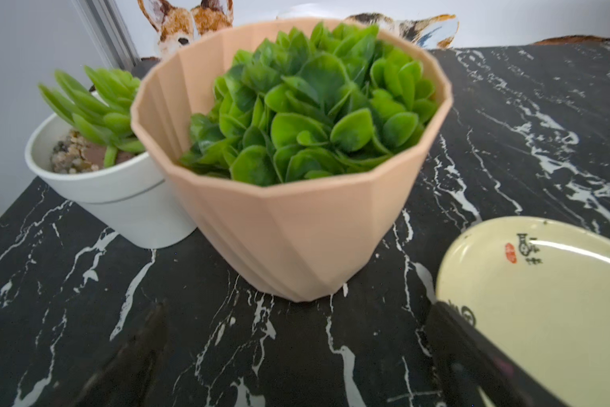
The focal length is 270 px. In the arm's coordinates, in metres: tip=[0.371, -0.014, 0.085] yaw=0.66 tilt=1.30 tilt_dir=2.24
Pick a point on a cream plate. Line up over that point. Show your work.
Cream plate: pixel (583, 312)
Where the gripper would land: (304, 369)
Gap right in the picture ≈ 0.156 m
Gap up in the picture ≈ 0.022 m
Picture right, in the arm's axes = (cos(yaw), sin(yaw)) = (cos(0.66), sin(0.66)) = (0.790, 0.613)
Picture up, in the arm's axes = (-sin(yaw), cos(yaw)) = (-0.613, 0.790)
Move = gap right * picture right + gap up * picture up = 0.156 * (0.790, 0.613) + 0.022 * (-0.613, 0.790) = (0.110, 0.113) m
New position = tip + move = (0.371, -0.014) + (0.110, 0.113) = (0.481, 0.099) m
Length of the move = sqrt(0.110^2 + 0.113^2) = 0.158 m
Lined up already (within 0.02 m)? 0.158 >= 0.02, so no
